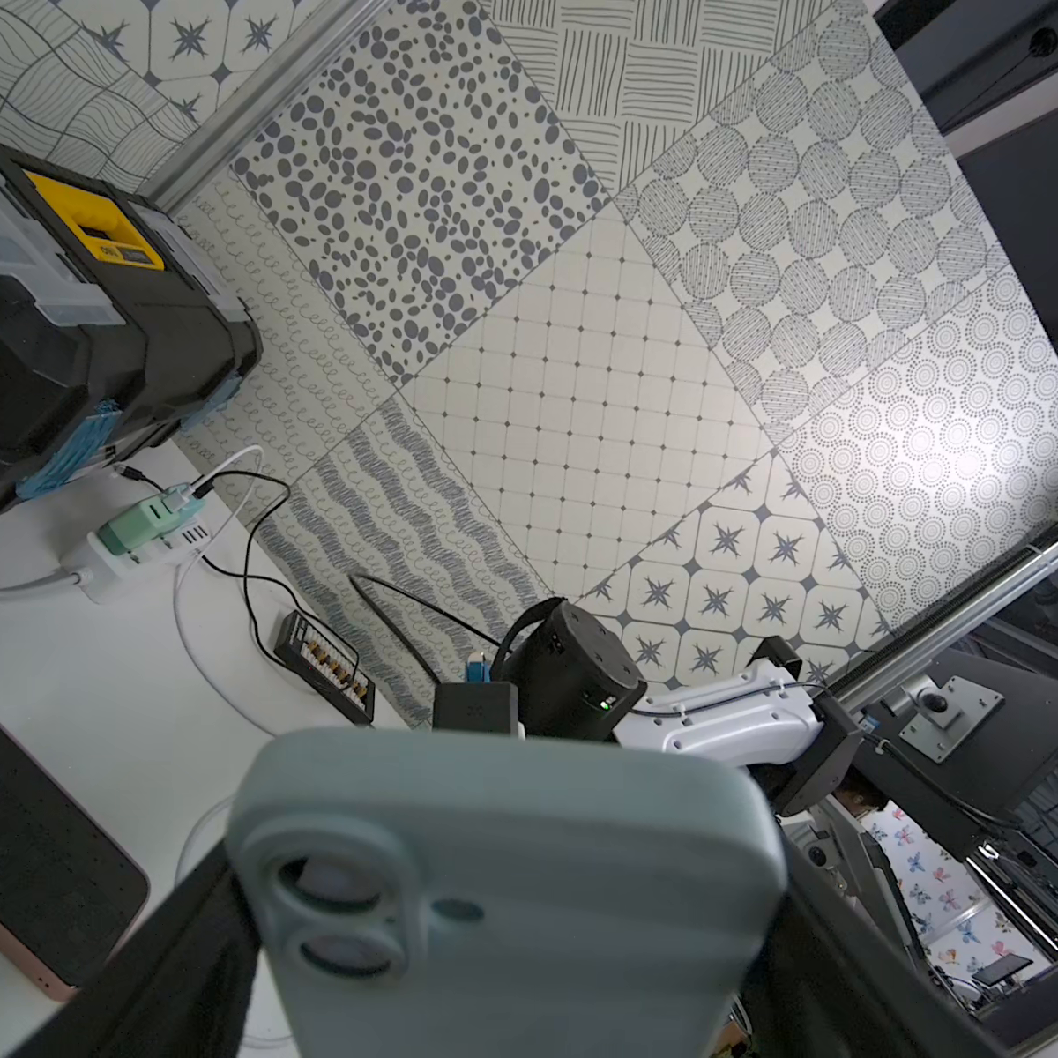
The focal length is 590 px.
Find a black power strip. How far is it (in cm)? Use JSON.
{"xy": [309, 651], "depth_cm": 64.5}
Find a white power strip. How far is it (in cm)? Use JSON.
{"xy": [108, 570], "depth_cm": 45.6}
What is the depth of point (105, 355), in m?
0.36
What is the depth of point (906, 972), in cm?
6.7
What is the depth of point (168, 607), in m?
0.53
